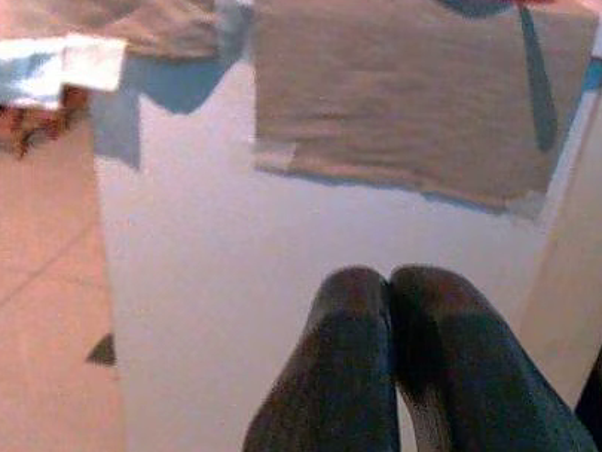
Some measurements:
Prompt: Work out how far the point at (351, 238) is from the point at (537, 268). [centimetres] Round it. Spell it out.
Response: twenty-one centimetres

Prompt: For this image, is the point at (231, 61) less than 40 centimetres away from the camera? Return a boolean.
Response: false

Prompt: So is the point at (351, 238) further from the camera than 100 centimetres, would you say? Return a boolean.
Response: false

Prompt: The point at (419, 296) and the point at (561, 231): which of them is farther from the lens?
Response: the point at (561, 231)

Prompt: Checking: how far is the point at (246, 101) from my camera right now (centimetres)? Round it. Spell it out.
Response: sixty-three centimetres

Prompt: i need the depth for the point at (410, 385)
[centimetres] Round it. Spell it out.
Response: nine centimetres

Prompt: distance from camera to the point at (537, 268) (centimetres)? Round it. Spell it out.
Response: sixty-four centimetres

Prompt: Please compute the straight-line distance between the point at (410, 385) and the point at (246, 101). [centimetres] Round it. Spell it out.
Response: fifty-seven centimetres

